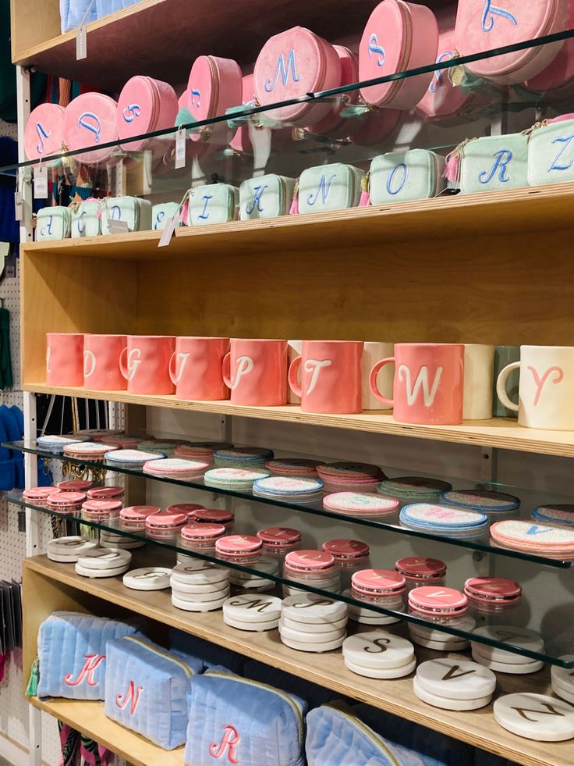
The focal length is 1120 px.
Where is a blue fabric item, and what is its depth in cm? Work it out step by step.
Pixel: (242, 723)
Edge pixels: (189, 714), (303, 735)
Apparent size = sqrt((303 - 189)**2 + (735 - 714)**2) = 116 px
Actual size ~ 16.8 cm
Distance from the camera = focal length * actual size / apparent size = 1120 * 16.8 / 116 = 162.2 cm
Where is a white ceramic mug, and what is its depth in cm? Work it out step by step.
Pixel: (478, 381)
Edge pixels: (476, 419), (479, 343)
Apparent size = sqrt((479 - 476)**2 + (419 - 343)**2) = 76 px
Actual size ~ 9.7 cm
Distance from the camera = focal length * actual size / apparent size = 1120 * 9.7 / 76 = 142.9 cm
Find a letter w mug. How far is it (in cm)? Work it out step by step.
Pixel: (425, 383)
Edge pixels: (391, 357), (462, 414)
Apparent size = sqrt((462 - 391)**2 + (414 - 357)**2) = 91 px
Actual size ~ 11.3 cm
Distance from the camera = focal length * actual size / apparent size = 1120 * 11.3 / 91 = 139.1 cm
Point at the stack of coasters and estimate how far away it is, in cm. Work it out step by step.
Pixel: (444, 520)
Edge pixels: (400, 514), (487, 525)
Apparent size = sqrt((487 - 400)**2 + (525 - 514)**2) = 88 px
Actual size ~ 11.0 cm
Distance from the camera = focal length * actual size / apparent size = 1120 * 11.0 / 88 = 140.0 cm
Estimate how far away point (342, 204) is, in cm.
149.4
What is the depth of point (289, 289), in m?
1.845
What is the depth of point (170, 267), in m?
2.053
